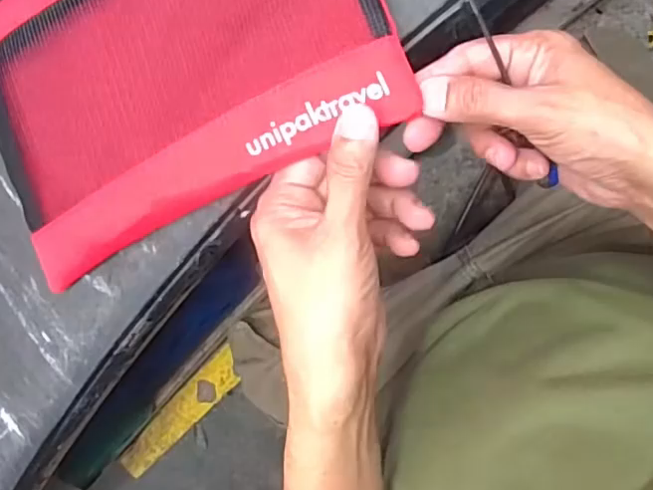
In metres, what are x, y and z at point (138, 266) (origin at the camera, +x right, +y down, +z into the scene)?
(-0.116, 0.010, 0.366)

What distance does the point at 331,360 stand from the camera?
289 millimetres

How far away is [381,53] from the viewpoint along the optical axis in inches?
11.20

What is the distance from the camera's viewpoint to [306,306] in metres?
0.290

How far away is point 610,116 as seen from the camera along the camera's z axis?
0.839ft

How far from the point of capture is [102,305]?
379mm

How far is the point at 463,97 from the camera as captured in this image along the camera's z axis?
0.275 meters

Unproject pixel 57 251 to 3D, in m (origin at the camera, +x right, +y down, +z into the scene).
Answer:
(-0.168, -0.002, 0.356)

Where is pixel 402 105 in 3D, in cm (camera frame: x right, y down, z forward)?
(3.4, -6.7, 28.5)

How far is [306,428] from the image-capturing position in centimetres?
30.2

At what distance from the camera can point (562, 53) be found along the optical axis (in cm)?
27.4

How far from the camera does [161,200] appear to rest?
0.323m
